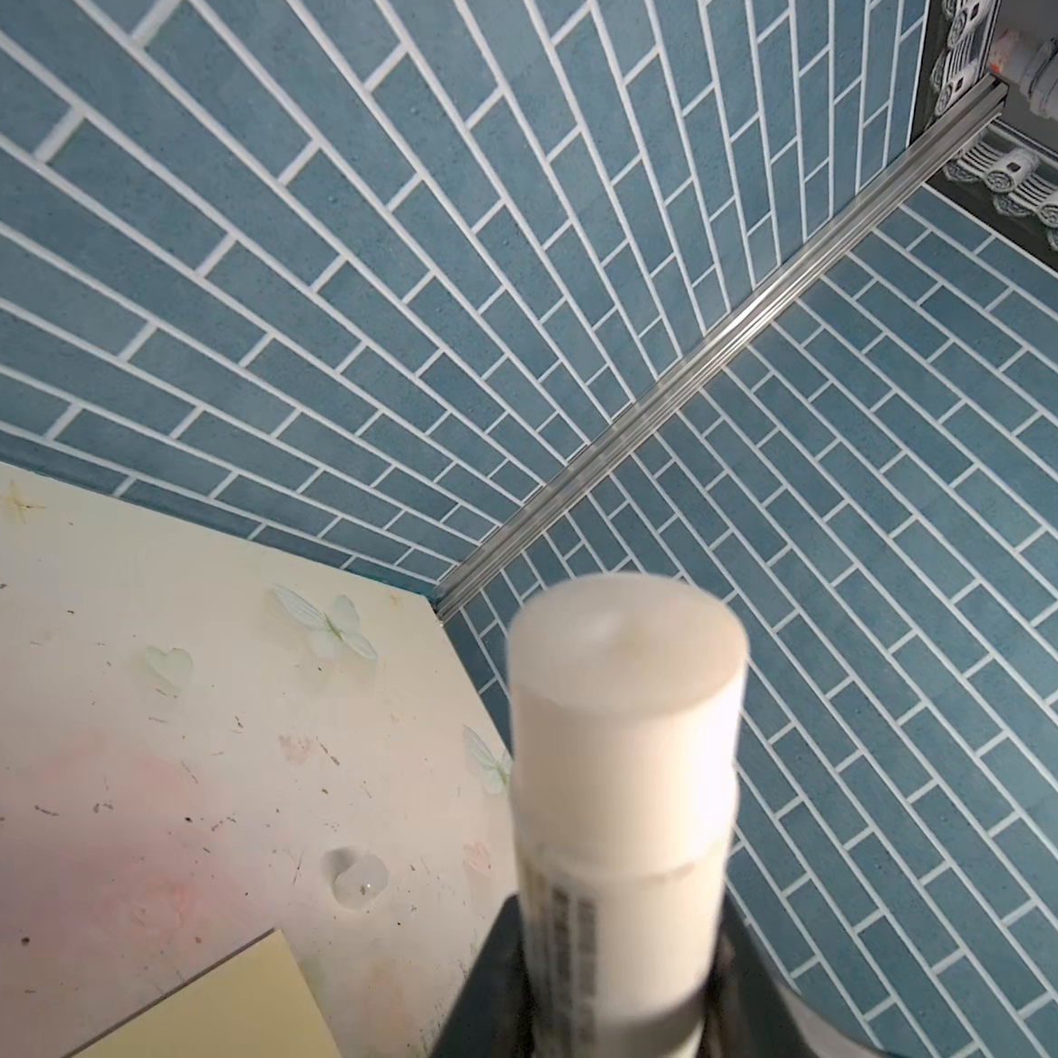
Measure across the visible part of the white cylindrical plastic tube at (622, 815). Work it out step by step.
True size ≈ 2.2 cm
Opposite edges: (514, 815), (735, 815)
Size in the image = 735 − 514 = 221 px
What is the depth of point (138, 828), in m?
0.333
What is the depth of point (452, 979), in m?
0.447
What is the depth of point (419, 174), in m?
0.455
